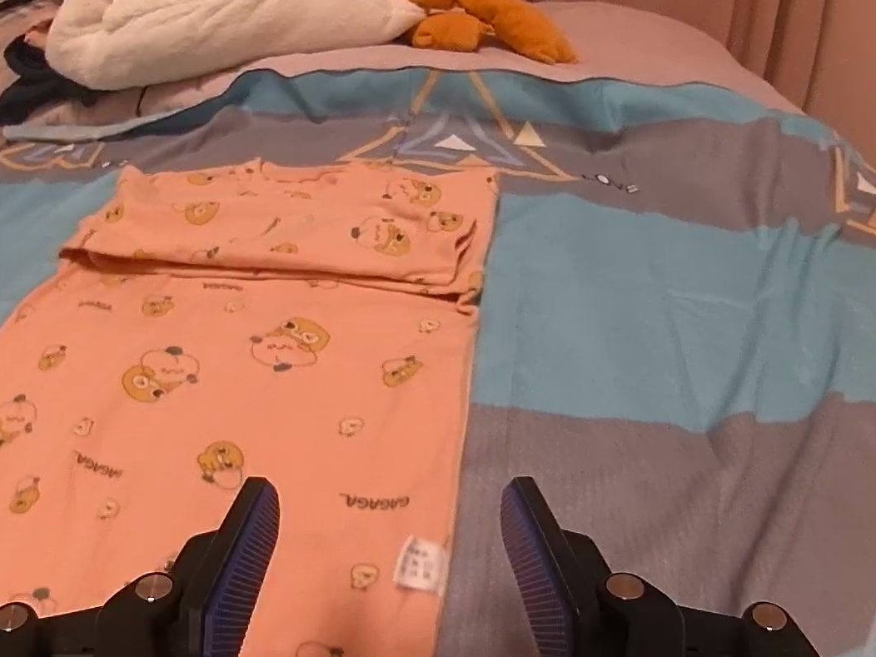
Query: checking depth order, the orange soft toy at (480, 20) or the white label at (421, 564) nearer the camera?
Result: white label
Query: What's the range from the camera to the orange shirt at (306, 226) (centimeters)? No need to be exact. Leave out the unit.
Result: 39
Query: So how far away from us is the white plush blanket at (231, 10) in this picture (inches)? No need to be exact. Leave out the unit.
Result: 21
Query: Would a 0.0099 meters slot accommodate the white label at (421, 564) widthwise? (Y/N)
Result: N
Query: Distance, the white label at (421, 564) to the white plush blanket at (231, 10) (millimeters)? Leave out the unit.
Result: 659
